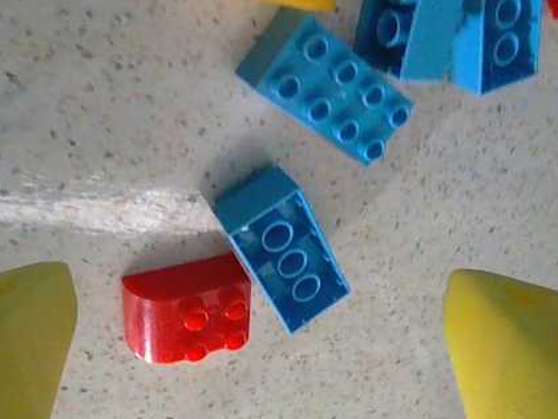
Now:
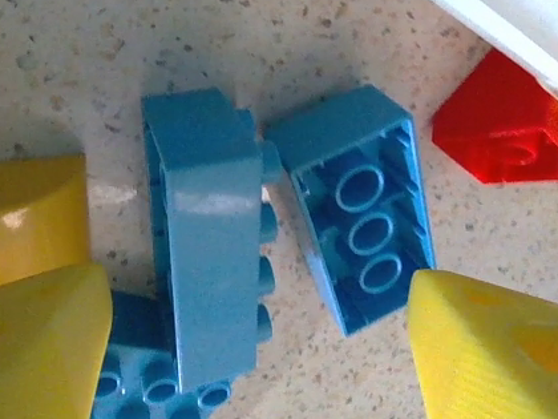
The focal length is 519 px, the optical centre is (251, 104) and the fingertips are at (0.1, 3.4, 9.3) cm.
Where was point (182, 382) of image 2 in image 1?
[404, 71]
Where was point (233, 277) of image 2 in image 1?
out of view
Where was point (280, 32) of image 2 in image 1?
out of view
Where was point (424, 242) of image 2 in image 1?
[533, 31]
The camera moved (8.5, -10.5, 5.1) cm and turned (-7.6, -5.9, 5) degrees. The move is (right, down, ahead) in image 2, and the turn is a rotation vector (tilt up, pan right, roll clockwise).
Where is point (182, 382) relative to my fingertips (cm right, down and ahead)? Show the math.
In image 1: (404, 71)
Lens distortion: small
With the camera's turn undone = (404, 71) rotated by (7.6, 5.9, -5) degrees = (461, -18)
Shift in y = -18 − 382 = -400 px
Pixels from centre = -18 − 104 = -122 px
Depth = (focal length × move down − pixels from centre × move ahead) ÷ shift = (519 × (-10.5) − (-122) × 5.1) ÷ (-400) = (-5449.5 − (-622.2)) ÷ (-400) = -4827.3 ÷ (-400) = 12.1 cm
Right of the camera = (x − centre x) × depth ÷ focal length = (182 − 251) × 12.1 ÷ 519 = -1.6 cm
Down from the camera = (y − centre y) × depth ÷ focal length = (382 − 104) × 12.1 ÷ 519 = 6.5 cm
From the fingertips = (right, down, depth) − fingertips = (-1.6, 6.5, 12.1) − (0.1, 3.4, 9.3) = (-1.7, 3.1, 2.8) cm
Would closing now pinch that exact spot? no
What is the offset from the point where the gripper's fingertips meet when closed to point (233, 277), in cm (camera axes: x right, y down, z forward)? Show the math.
In image 1: out of view, so can't triangulate
Estimated depth ≈ 11.1 cm
Right of the camera = (x − centre x) × depth ÷ focal length = (233 − 251) × 11.1 ÷ 519 = -0.4 cm
Down from the camera = (y − centre y) × depth ÷ focal length = (277 − 104) × 11.1 ÷ 519 = 3.7 cm
From the fingertips = (right, down, depth) − fingertips = (-0.4, 3.7, 11.1) − (0.1, 3.4, 9.3) = (-0.5, 0.3, 1.8) cm
Would closing now pinch that exact spot? maybe
